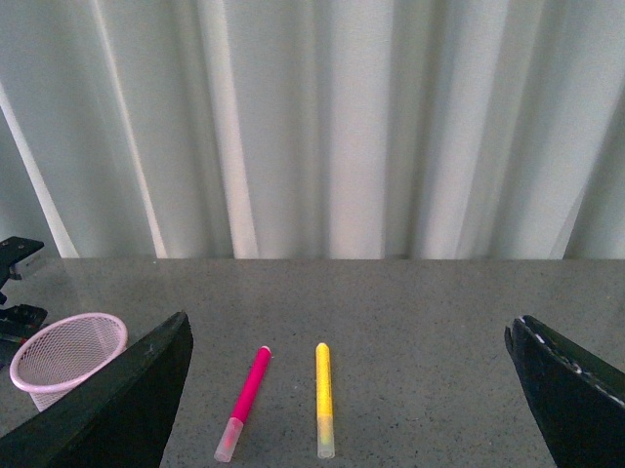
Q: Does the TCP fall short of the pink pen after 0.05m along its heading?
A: yep
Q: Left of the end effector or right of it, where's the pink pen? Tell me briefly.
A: Relative to the end effector, the pink pen falls on the left.
